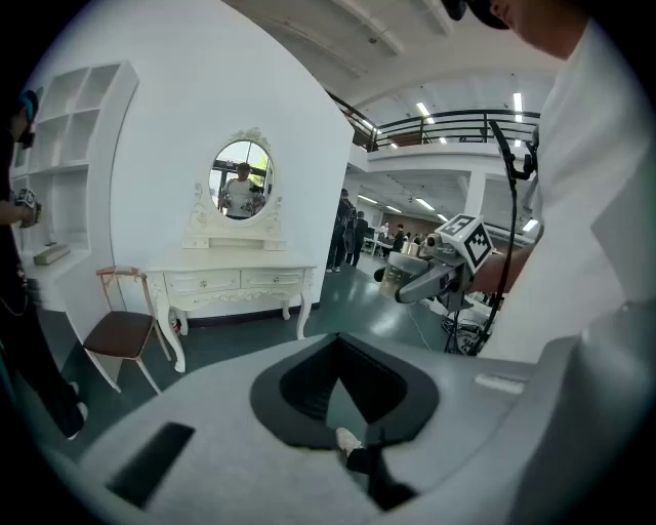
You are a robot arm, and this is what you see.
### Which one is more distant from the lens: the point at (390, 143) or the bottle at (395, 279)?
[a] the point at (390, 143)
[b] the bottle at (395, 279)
a

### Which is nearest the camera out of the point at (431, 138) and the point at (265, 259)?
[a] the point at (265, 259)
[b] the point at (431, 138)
a

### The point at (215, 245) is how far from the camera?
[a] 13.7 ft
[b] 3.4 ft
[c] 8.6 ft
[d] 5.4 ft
b

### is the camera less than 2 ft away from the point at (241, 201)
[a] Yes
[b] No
b

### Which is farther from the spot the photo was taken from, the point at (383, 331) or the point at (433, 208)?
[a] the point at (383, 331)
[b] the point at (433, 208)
b

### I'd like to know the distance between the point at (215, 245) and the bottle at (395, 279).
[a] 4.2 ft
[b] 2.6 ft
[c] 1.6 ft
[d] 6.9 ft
a

